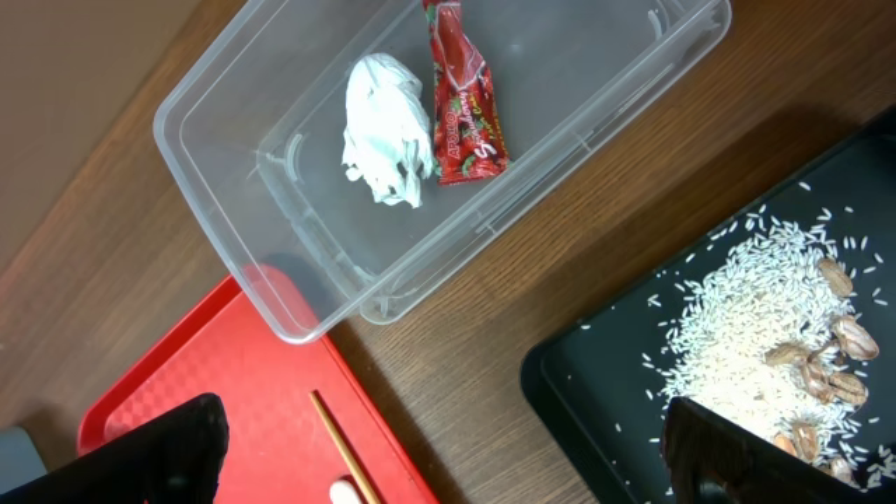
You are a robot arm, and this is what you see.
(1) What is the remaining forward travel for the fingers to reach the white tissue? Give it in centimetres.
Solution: 25.4 cm.
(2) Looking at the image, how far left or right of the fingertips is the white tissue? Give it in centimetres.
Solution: 4.3 cm left.
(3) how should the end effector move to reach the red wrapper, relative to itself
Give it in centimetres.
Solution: 1.1 cm right, 3.3 cm up, 25.5 cm forward.
